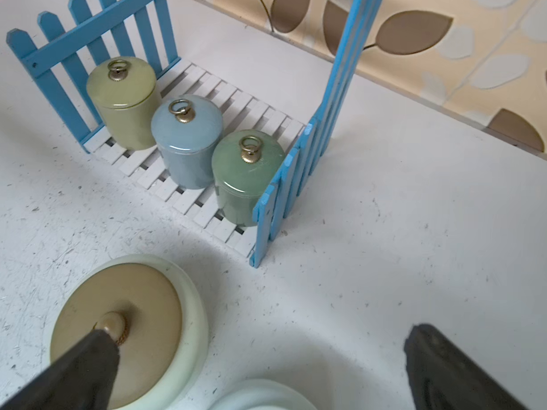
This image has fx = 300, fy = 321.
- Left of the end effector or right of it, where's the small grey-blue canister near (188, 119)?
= left
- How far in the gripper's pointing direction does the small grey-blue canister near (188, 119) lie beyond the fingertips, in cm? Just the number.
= 25.9
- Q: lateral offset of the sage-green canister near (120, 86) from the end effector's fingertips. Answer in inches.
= 6.4 to the left
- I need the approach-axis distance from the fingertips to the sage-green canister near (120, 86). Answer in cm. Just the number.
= 29.4
